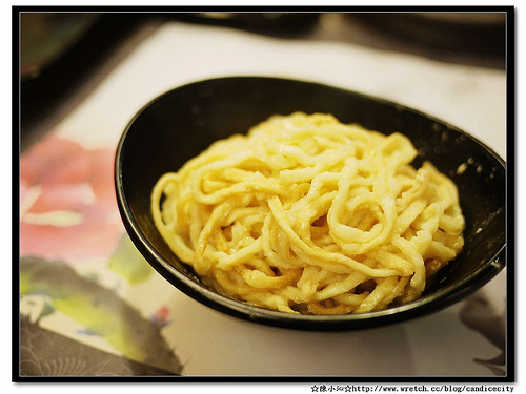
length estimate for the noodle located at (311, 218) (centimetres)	11.6
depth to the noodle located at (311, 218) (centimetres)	25.3
